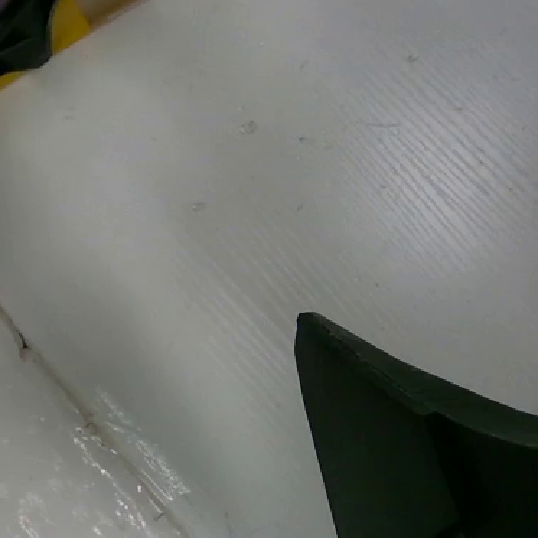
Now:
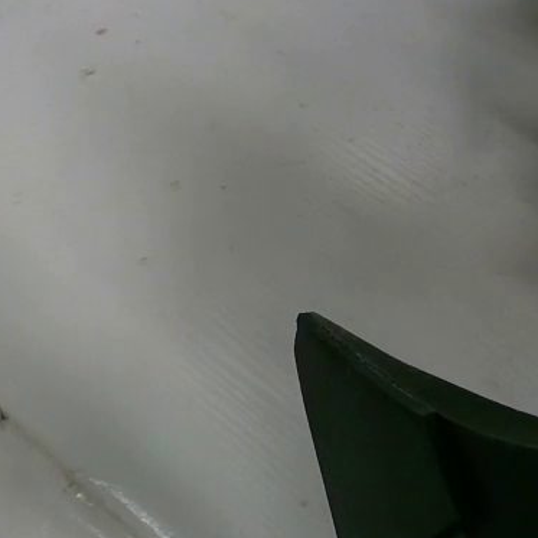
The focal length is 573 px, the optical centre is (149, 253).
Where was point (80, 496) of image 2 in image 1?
[95, 439]
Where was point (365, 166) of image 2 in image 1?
[468, 142]
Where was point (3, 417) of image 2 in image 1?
[25, 346]
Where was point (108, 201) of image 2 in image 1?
[170, 133]
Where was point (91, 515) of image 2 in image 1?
[104, 459]
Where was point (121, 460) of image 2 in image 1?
[143, 411]
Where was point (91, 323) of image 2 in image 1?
[132, 265]
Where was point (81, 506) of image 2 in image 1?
[95, 449]
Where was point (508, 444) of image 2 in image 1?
on the gripper
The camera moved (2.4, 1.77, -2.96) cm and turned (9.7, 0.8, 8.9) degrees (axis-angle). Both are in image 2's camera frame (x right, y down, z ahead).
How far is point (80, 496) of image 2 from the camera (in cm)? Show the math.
Same point in image 1: (95, 439)
Lens distortion: small
Corrected for the turn = (95, 439) rotated by (-9.7, -0.8, -8.9) degrees = (122, 561)
Parallax in y = 561 - 496 = 65 px
Pixels from centre = 561 - 253 = 308 px
Depth = (focal length * move down - pixels from centre * move ahead) / parallax = (573 * 1.77 - 308 * (-2.96)) / 65 = (1014.21 - (-911.68)) / 65 = 1925.89 / 65 = 29.6 cm
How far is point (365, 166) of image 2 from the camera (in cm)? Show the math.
Same point in image 1: (468, 142)
Lens distortion: small
Corrected for the turn = (468, 142) rotated by (-9.7, -0.8, -8.9) degrees = (437, 195)
Parallax in x = 437 - 365 = 72 px
Pixels from centre = 437 - 149 = 288 px
Depth = (focal length * move right - pixels from centre * move ahead) / parallax = (573 * 2.4 - 288 * (-2.96)) / 72 = (1375.2 - (-852.48)) / 72 = 2227.68 / 72 = 30.9 cm
